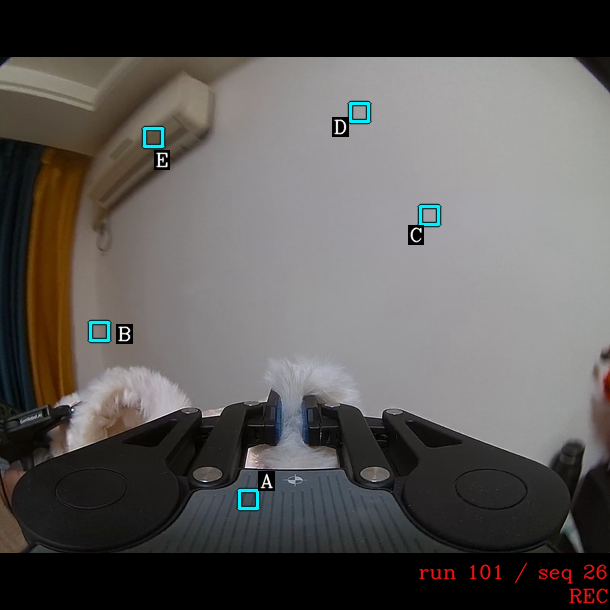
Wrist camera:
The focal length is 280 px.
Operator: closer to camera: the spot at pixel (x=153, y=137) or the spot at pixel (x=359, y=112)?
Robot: the spot at pixel (x=359, y=112)
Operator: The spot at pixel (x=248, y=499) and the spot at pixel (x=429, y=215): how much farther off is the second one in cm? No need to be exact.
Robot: roughly 51 centimetres
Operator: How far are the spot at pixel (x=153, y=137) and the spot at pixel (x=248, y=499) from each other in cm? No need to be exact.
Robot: roughly 125 centimetres
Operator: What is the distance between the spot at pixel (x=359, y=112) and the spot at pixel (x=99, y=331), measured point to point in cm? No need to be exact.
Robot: roughly 158 centimetres
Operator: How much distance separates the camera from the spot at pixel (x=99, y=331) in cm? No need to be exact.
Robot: roughly 133 centimetres
